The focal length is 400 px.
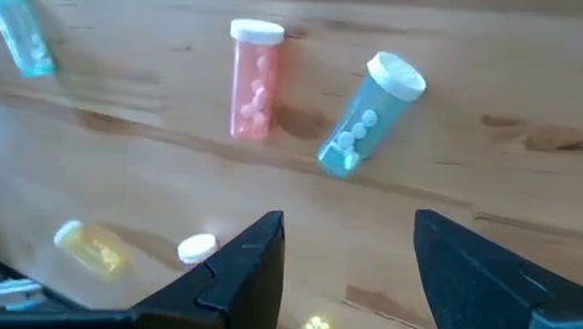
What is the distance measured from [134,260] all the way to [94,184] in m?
0.074

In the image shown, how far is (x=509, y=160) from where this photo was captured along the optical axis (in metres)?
0.174

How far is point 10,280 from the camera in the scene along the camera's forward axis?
499 mm

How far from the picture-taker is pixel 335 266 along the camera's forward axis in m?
0.248

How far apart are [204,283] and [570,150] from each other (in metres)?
0.164

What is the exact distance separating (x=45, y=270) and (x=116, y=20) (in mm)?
327

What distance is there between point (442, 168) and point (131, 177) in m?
0.240

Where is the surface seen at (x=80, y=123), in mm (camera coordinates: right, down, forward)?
(-170, -34, 335)

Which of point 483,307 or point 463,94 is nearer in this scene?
point 483,307

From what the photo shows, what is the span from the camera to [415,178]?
20.1 centimetres

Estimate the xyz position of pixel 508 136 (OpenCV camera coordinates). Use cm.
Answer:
(9.7, -1.2, 17.1)

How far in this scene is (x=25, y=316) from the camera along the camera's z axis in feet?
0.122

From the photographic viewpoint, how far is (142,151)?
306 millimetres

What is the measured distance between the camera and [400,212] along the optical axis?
8.34 inches

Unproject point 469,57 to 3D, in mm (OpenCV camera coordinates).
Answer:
(78, -47, 169)

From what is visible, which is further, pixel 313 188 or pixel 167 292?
pixel 313 188

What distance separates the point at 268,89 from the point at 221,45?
0.135 feet

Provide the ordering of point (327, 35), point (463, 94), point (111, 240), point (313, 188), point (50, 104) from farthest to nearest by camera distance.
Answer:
point (111, 240)
point (50, 104)
point (313, 188)
point (327, 35)
point (463, 94)

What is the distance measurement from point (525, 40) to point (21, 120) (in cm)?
40.9

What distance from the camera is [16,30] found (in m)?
0.314

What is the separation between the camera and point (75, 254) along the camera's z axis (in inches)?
15.26

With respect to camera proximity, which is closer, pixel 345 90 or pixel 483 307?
pixel 483 307

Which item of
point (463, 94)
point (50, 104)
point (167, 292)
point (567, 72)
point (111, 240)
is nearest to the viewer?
point (167, 292)
